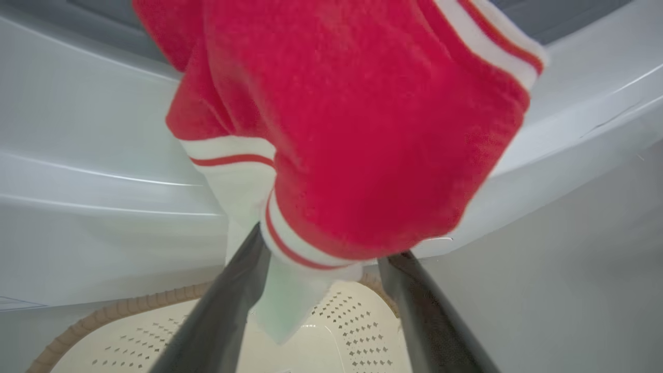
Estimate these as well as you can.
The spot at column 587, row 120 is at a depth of 0.142 m.
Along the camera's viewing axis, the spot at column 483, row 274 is 0.410 m out.
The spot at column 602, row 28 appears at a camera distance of 0.107 m.
